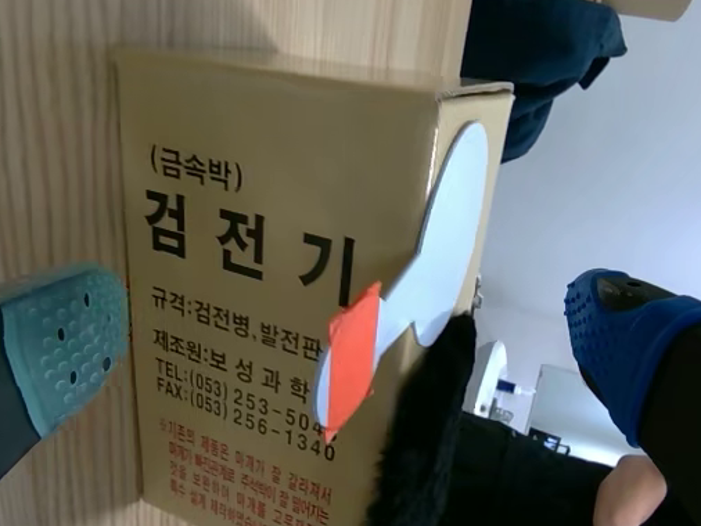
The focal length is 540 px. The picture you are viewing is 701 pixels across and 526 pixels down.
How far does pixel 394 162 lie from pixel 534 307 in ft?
7.459

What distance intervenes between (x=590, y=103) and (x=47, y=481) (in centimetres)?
130.3

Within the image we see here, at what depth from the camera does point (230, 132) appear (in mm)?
148

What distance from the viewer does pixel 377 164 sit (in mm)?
132

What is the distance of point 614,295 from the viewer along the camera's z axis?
97 millimetres

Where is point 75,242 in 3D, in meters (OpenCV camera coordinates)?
(-0.088, -0.006, 0.180)

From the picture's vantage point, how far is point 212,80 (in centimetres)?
14.7

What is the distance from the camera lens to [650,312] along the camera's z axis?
0.087 meters

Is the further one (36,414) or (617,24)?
(617,24)

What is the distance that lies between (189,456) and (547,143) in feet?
4.527

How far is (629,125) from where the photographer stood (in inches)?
48.35

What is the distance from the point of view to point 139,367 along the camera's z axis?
0.197m

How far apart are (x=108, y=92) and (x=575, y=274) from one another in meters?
1.945

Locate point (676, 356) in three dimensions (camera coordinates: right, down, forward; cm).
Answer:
(5.2, 1.5, 8.1)

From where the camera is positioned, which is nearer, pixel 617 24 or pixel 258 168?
pixel 258 168

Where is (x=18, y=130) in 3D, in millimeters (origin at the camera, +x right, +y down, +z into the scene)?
(-90, -36, 154)

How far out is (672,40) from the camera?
1010 mm

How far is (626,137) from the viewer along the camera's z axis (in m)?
1.265

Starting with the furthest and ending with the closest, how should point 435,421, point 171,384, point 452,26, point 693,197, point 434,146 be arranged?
point 693,197, point 452,26, point 171,384, point 435,421, point 434,146

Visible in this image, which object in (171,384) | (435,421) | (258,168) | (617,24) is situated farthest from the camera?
(617,24)

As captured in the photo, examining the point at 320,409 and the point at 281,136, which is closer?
the point at 320,409

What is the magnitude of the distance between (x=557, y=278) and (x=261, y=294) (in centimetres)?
198.6

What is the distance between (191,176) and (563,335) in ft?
7.766
